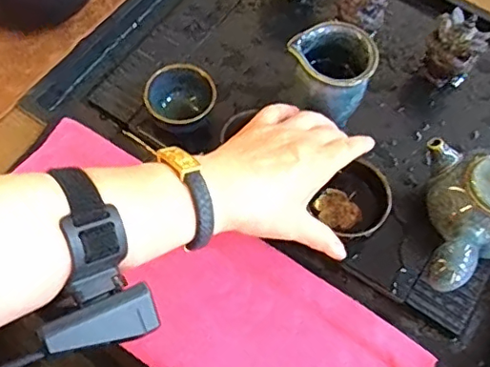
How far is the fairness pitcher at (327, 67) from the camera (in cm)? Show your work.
Edge pixels: (340, 21), (340, 128)
Physical size ≈ 9.8 cm
Apparent size = 128 - 21 = 107 px
Focal length ≈ 540 px
Distance from the camera = focal length × physical size / apparent size = 540 × 9.8 / 107 = 49.5 cm
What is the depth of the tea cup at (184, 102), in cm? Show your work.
Edge pixels: (142, 97), (217, 97)
Physical size ≈ 7.0 cm
Apparent size = 217 - 142 = 75 px
Distance from the camera = focal length × physical size / apparent size = 540 × 7.0 / 75 = 50.4 cm
